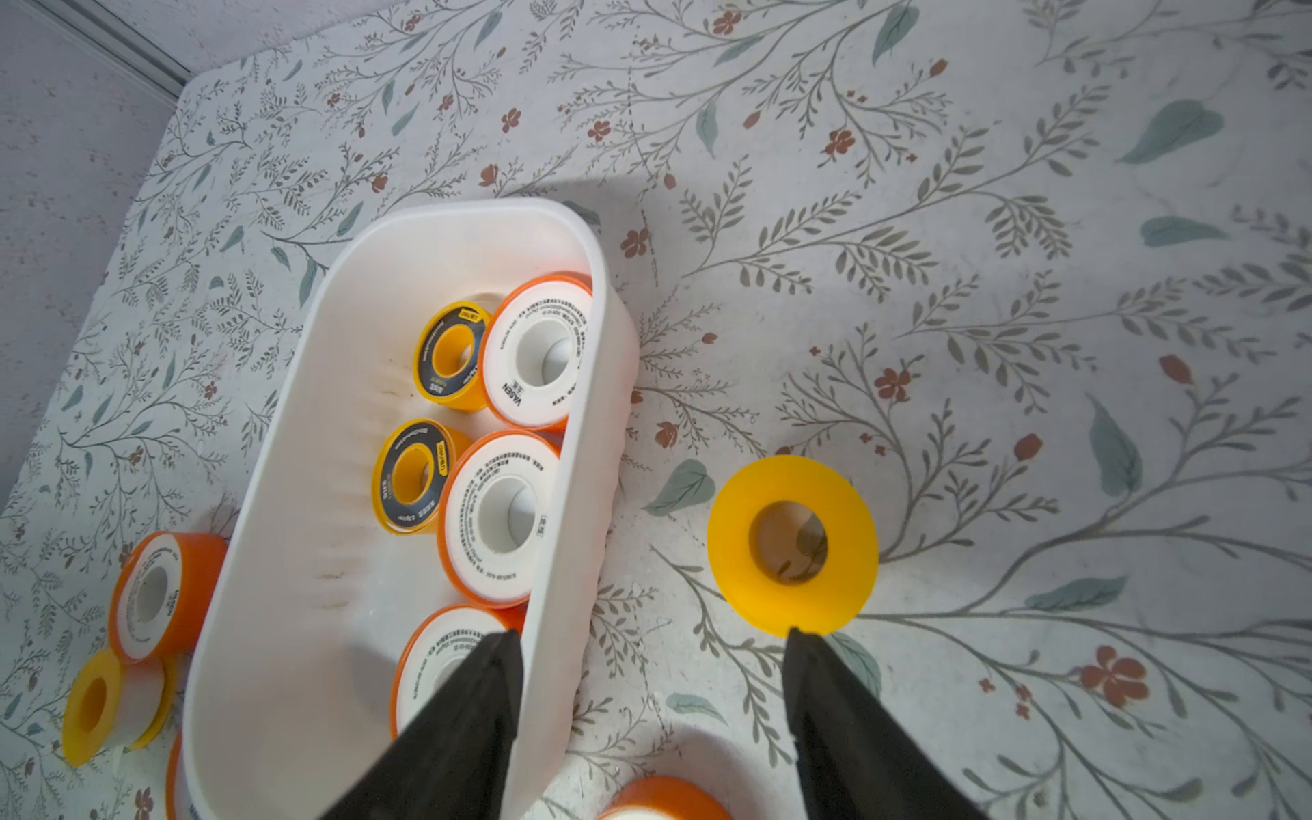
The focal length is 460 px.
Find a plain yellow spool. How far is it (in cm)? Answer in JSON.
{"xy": [817, 605], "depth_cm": 15.5}
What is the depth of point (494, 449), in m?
0.217
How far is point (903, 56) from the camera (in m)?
0.221
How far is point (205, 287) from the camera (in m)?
0.406
